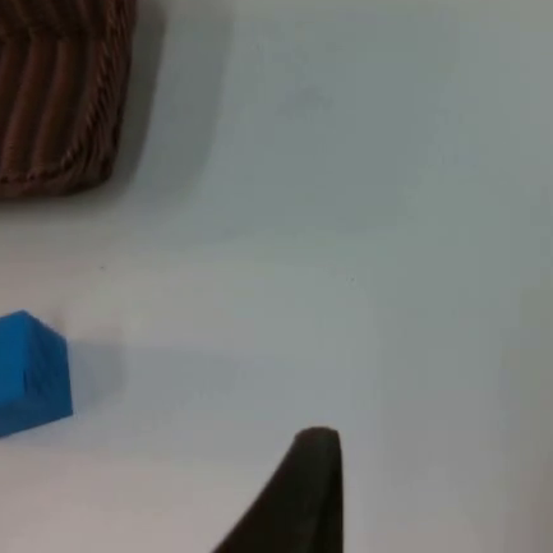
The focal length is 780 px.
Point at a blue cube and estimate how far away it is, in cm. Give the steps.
Position in the image: (18, 376)
Edges: (20, 312), (20, 431)
Apparent size = 431 - 312 = 119 px
True size ≈ 6.8 cm
Distance = focal length × true size / apparent size = 780 × 6.8 / 119 = 44.6 cm
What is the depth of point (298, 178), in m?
0.505
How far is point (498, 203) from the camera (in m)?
0.477
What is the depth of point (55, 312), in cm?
48.3
